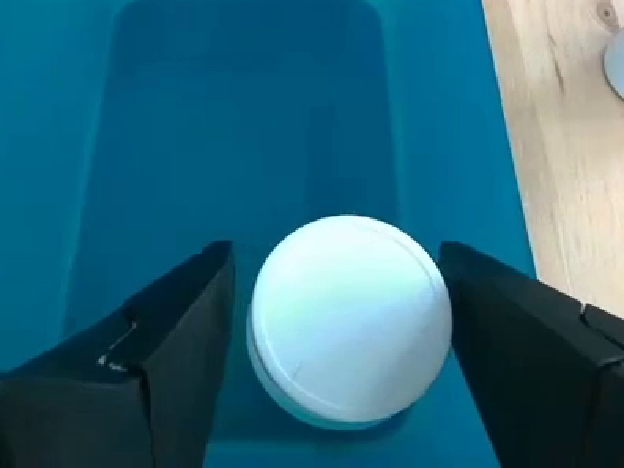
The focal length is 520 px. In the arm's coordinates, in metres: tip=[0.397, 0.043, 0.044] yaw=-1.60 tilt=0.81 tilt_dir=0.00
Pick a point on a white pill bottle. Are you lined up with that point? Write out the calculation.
White pill bottle: at (349, 319)
Going straight down, the gripper lands at: (347, 269)
Gap right in the picture ≈ -0.002 m
Gap up in the picture ≈ -0.014 m
Picture right, in the arm's axes = (cos(yaw), sin(yaw)) = (cos(-1.60), sin(-1.60)) = (-0.029, -1.000)
Picture up, in the arm's axes = (-sin(yaw), cos(yaw)) = (1.000, -0.029)
Move = gap right · picture right + gap up · picture up = -0.002 · (-0.029, -1.000) + (-0.014) · (1.000, -0.029) = (-0.014, 0.002) m
Target = tip + move = (0.397, 0.043) + (-0.014, 0.002) = (0.383, 0.045) m
Length of the move = √((-0.014)² + 0.002²) = 0.014 m
Lined up (within 0.02 m)? 0.014 < 0.02, so yes
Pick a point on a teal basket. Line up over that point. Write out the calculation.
Teal basket: at (248, 89)
Going straight down, the gripper lands at: (347, 269)
Gap right in the picture ≈ -0.031 m
Gap up in the picture ≈ 0.082 m
Picture right, in the arm's axes = (cos(yaw), sin(yaw)) = (cos(-1.60), sin(-1.60)) = (-0.029, -1.000)
Picture up, in the arm's axes = (-sin(yaw), cos(yaw)) = (1.000, -0.029)
Move = gap right · picture right + gap up · picture up = -0.031 · (-0.029, -1.000) + 0.082 · (1.000, -0.029) = (0.083, 0.029) m
Target = tip + move = (0.397, 0.043) + (0.083, 0.029) = (0.480, 0.072) m
Length of the move = √(0.083² + 0.029²) = 0.088 m
Lined up before moving (within 0.02 m)? 0.088 ≥ 0.02, so no
